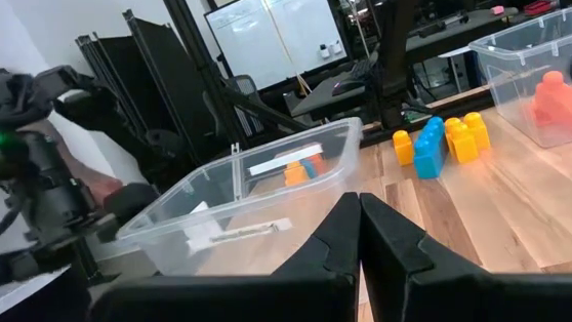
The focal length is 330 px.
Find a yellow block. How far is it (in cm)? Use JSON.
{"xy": [473, 119], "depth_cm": 54.2}
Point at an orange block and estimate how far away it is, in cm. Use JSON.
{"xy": [564, 106], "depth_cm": 45.2}
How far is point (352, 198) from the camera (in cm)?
10.1
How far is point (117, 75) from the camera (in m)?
2.26
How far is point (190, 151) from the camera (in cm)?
256.5
